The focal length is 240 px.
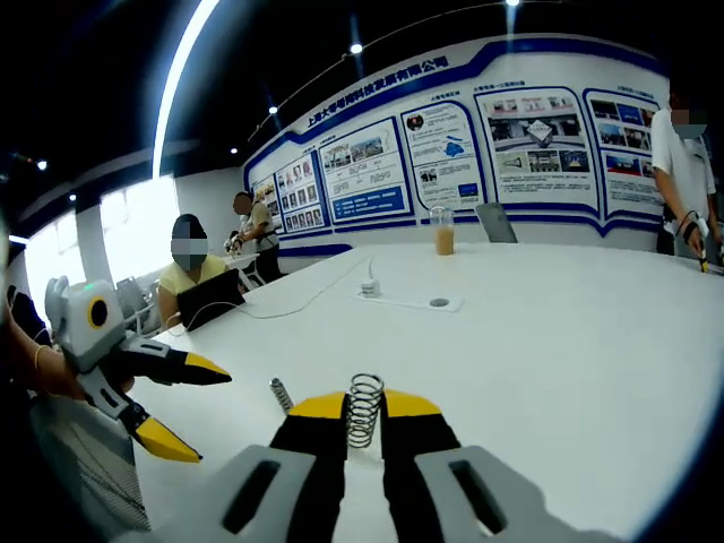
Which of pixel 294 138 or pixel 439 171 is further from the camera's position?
pixel 294 138

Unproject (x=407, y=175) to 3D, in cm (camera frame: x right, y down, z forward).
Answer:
(41.6, -103.6, 219.5)

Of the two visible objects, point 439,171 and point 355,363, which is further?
point 439,171

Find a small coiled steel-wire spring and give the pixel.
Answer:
[363, 408]

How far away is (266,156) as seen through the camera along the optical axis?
3515mm

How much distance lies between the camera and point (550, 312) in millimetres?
330

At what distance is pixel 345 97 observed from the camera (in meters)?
2.20

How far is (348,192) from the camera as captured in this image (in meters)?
2.74

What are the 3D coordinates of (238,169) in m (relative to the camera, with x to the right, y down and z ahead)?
(-2.774, -2.396, 4.220)

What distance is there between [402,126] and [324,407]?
250.0 cm

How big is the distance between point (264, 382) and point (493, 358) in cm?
33.2

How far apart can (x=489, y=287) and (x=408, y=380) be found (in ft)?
1.07

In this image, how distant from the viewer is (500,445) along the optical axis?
154mm

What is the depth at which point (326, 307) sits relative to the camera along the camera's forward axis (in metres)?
0.56

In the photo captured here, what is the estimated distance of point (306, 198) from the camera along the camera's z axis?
10.672 ft

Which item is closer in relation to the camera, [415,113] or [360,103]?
[415,113]

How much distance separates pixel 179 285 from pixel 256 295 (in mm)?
375

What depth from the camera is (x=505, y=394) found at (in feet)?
0.69
